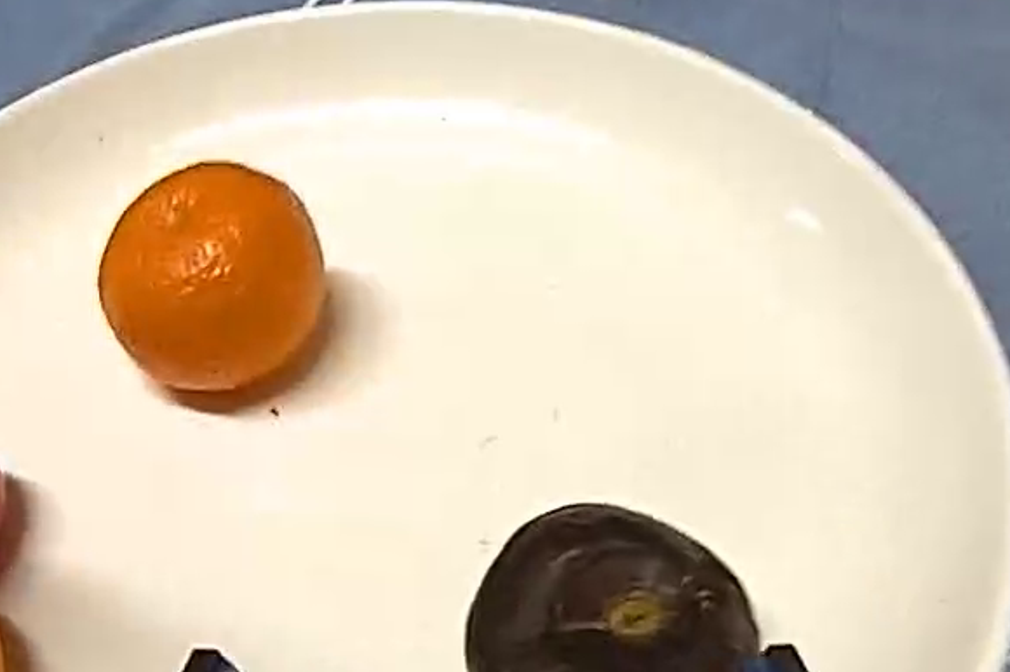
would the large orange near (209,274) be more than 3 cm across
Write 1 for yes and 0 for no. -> 1
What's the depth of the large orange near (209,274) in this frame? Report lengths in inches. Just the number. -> 7.5
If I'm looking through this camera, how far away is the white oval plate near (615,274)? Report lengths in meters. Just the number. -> 0.228
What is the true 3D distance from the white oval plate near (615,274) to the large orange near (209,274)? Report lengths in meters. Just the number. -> 0.086
